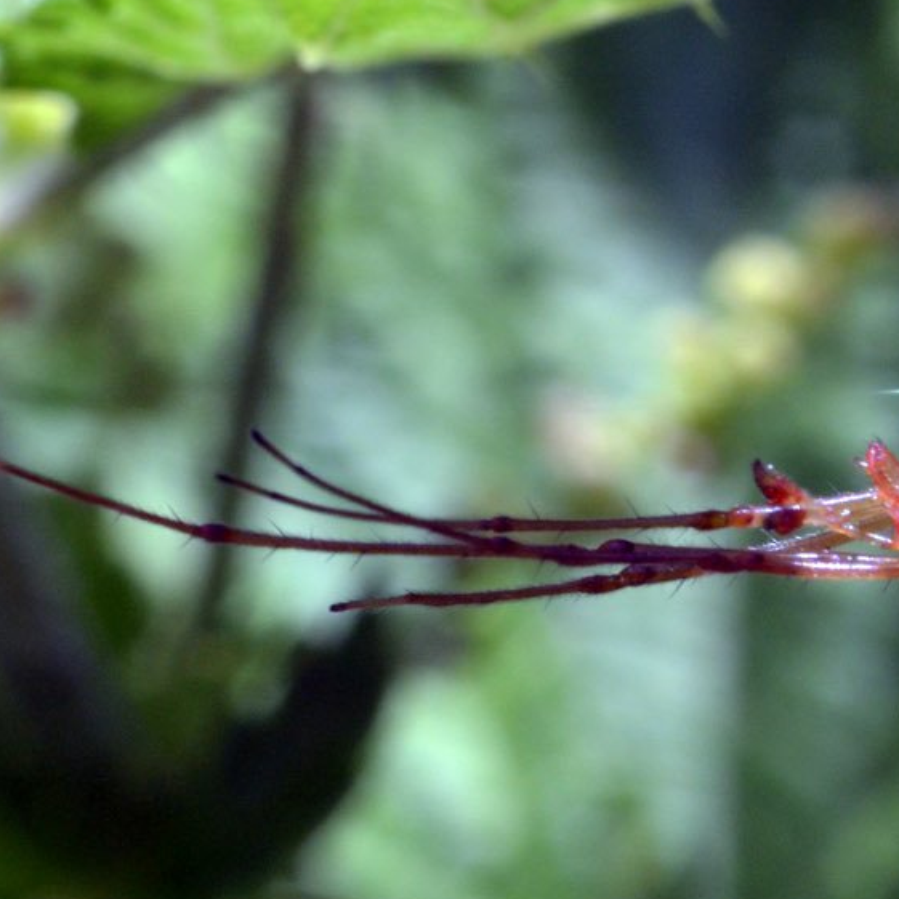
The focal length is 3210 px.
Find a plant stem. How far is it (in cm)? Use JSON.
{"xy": [263, 319], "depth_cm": 7.3}
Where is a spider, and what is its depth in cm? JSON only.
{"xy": [898, 507], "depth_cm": 6.9}
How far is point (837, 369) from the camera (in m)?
0.096
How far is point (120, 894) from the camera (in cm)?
7.5
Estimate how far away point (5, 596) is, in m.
0.073
